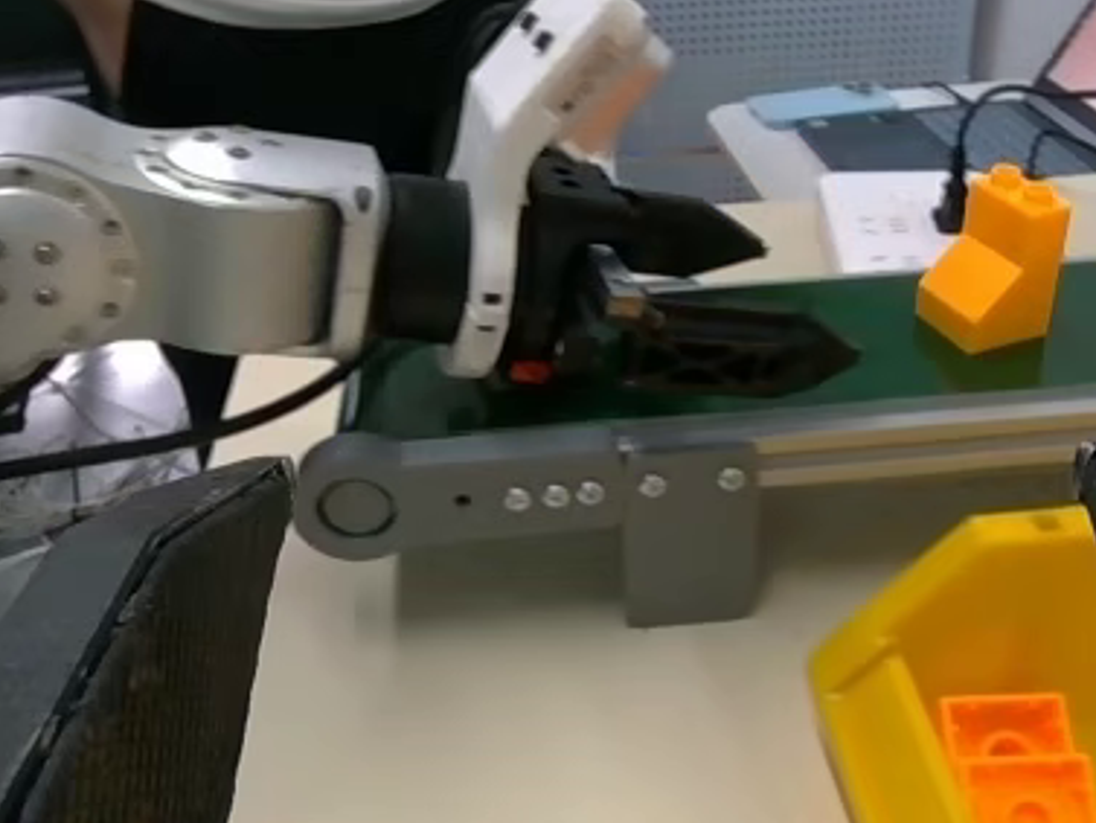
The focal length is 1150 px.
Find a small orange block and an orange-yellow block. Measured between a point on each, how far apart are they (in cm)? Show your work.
Small orange block: at (1036, 804), depth ≈ 26.7 cm
Orange-yellow block: at (989, 289), depth ≈ 35.5 cm
Offset across the image ≈ 13.0 cm
Depth offset = 35.5 - 26.7 = 8.8 cm
Total distance = sqrt(offset across the image^2 + depth offset^2) = sqrt(13.0^2 + 8.8^2) = 15.7 cm
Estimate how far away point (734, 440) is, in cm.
33.1
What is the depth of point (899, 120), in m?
1.23
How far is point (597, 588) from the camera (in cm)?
37.3
